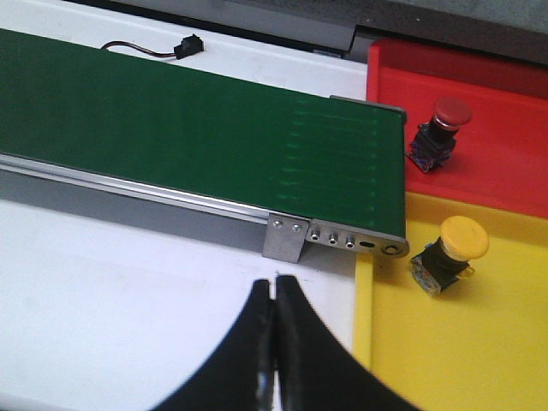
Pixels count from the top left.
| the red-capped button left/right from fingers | 0.173 m to the right |
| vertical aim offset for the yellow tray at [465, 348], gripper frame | 0.172 m down |
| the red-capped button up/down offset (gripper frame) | 0.002 m up |
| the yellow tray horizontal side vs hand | Right |
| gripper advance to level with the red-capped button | 0.320 m |
